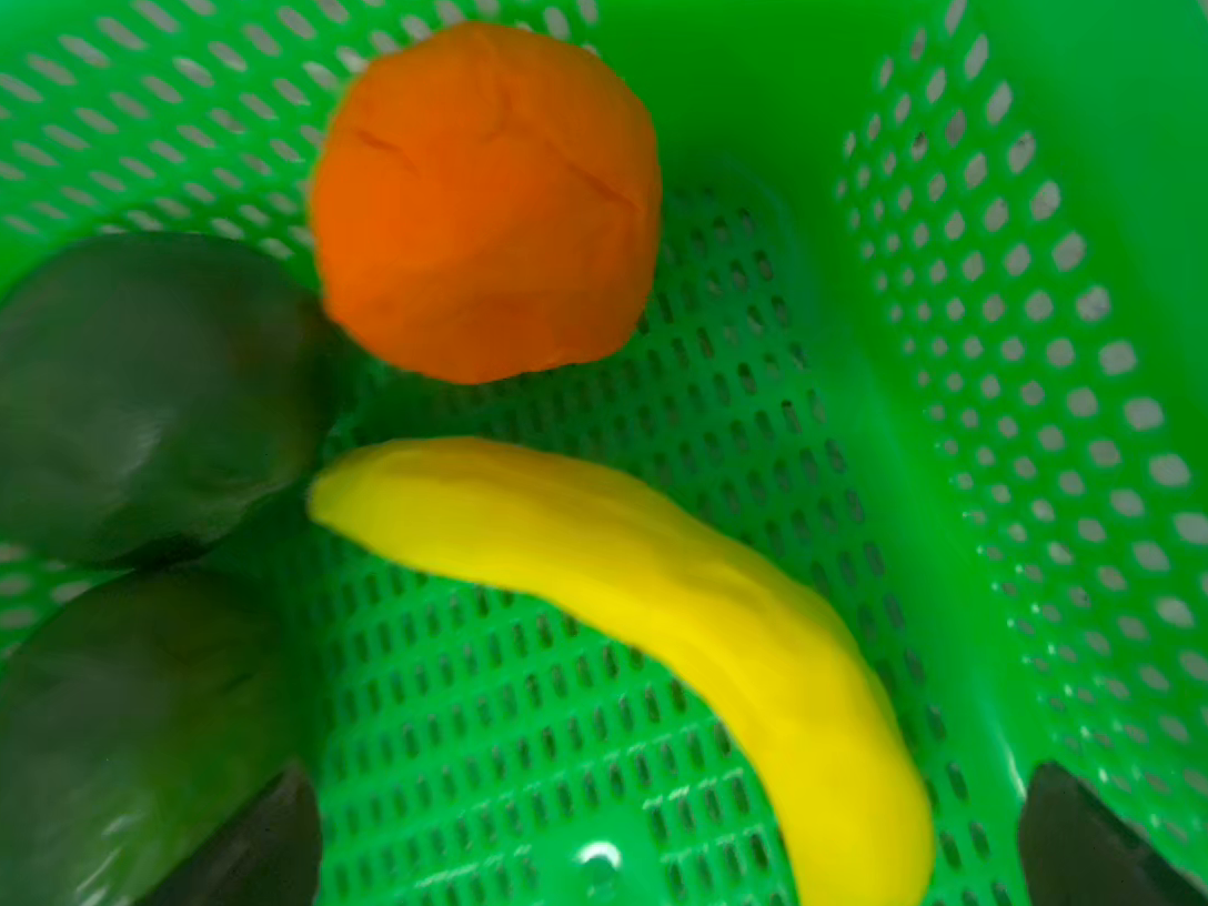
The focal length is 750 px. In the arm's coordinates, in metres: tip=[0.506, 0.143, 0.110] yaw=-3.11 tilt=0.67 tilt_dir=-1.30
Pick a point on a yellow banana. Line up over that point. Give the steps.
Yellow banana: pixel (694, 622)
Going straight down, the gripper lands at: (711, 716)
Gap right in the image: about -0.003 m
Gap up in the image: about 0.017 m
Image right, in the arm's axes = (cos(yaw), sin(yaw)) = (cos(-3.11), sin(-3.11)) = (-1.000, -0.032)
Image up, in the arm's axes = (-sin(yaw), cos(yaw)) = (0.032, -1.000)
Move = gap right * image right + gap up * image up = -0.003 * (-1.000, -0.032) + 0.017 * (0.032, -1.000) = (0.004, -0.017) m
Goal = tip + move = (0.506, 0.143) + (0.004, -0.017) = (0.510, 0.126) m
Distance to move = sqrt(0.004^2 + (-0.017)^2) = 0.017 m
Lined up already (within 0.02 m)? 0.017 < 0.02, so yes
